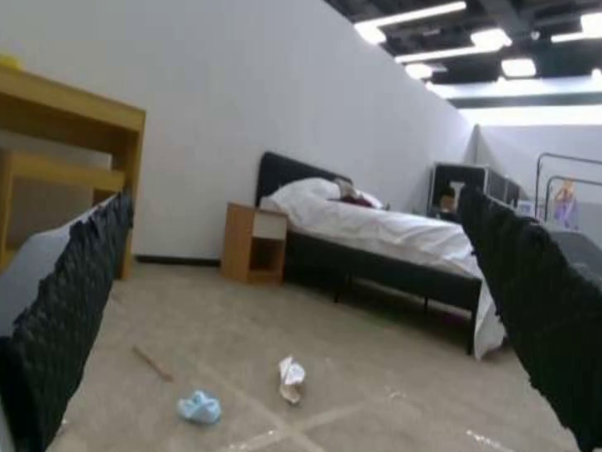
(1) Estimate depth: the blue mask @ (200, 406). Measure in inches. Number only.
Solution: 42.1
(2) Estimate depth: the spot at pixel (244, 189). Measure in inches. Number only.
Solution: 136.6
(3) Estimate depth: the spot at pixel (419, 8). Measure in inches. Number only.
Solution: 271.1
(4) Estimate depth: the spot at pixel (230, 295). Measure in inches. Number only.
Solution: 99.3
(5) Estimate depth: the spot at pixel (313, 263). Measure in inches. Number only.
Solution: 123.9
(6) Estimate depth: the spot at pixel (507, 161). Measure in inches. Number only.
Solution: 255.4
